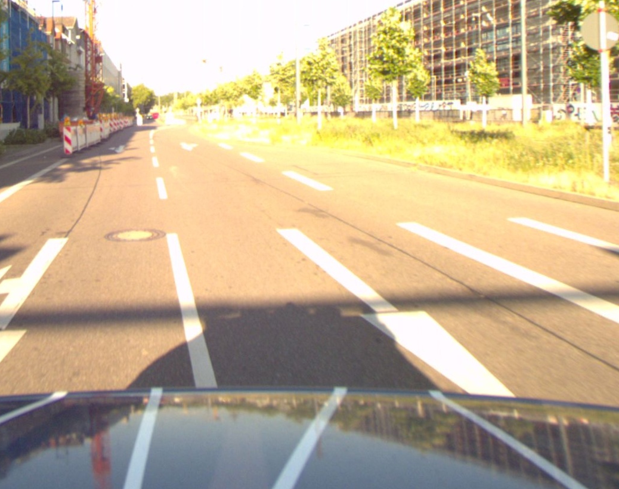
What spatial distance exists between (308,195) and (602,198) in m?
4.38

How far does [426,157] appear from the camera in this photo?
1541 cm

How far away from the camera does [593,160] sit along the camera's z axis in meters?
12.6

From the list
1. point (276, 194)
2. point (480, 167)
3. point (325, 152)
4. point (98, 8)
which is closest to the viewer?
point (276, 194)

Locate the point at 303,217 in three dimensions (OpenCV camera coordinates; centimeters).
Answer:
(-17, -42, 876)

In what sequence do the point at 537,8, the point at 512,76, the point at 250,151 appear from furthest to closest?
the point at 512,76
the point at 537,8
the point at 250,151

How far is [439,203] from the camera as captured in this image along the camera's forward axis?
10147 mm

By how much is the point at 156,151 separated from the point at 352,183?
11746 millimetres

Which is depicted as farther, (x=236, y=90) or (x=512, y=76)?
(x=512, y=76)

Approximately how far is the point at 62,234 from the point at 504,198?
24.5 ft

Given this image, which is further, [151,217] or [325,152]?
[325,152]

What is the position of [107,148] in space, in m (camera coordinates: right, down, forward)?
(-9.47, -4.26, 24.06)

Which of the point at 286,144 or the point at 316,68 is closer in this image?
the point at 286,144

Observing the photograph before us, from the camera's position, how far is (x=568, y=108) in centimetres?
6072

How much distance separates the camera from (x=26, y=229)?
7.58 meters

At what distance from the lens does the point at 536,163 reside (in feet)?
41.9

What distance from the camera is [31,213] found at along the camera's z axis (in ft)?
28.8

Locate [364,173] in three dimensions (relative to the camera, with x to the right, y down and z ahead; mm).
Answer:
(1190, -1745, 14047)

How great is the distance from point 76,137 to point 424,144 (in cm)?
1297

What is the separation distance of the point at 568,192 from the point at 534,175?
2.04m

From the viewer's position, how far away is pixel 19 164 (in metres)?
16.8

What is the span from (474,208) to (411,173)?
14.7 ft

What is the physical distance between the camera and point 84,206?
9337 millimetres
